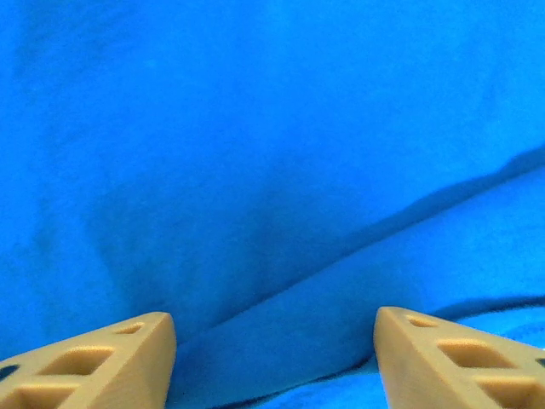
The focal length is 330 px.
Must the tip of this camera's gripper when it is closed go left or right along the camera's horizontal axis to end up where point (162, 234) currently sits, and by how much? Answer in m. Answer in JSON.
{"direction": "left", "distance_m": 0.032}

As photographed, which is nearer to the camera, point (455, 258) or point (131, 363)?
point (131, 363)

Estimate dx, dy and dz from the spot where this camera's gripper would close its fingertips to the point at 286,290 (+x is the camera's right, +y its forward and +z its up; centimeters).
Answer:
(0.4, 0.5, 0.8)

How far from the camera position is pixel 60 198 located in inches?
3.65

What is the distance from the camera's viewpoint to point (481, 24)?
0.087 metres

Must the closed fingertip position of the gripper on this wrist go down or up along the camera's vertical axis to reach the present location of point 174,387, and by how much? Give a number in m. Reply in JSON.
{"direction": "down", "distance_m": 0.021}

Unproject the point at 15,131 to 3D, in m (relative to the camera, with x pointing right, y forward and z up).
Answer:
(-0.068, 0.088, 0.019)

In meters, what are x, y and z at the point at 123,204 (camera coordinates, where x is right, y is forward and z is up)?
(-0.041, 0.094, 0.000)

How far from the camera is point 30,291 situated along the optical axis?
0.328ft

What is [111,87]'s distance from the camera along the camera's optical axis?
3.39 inches

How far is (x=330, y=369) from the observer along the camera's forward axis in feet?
0.317

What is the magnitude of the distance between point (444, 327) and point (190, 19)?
9.7 centimetres

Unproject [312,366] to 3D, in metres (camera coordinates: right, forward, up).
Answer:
(0.013, 0.096, -0.048)

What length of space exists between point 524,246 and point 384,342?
4.7cm

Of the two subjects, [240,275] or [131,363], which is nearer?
[131,363]

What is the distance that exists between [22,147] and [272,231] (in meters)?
0.072

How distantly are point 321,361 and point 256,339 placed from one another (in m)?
0.020

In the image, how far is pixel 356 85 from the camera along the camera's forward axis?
89 millimetres

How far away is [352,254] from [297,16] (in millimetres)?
67

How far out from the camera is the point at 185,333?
4.07 inches

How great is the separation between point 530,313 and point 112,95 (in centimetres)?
12.9

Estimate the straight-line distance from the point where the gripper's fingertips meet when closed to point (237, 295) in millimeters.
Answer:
14

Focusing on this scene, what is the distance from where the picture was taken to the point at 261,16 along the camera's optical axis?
0.083 meters

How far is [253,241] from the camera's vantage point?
98 mm

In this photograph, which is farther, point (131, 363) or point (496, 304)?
point (496, 304)
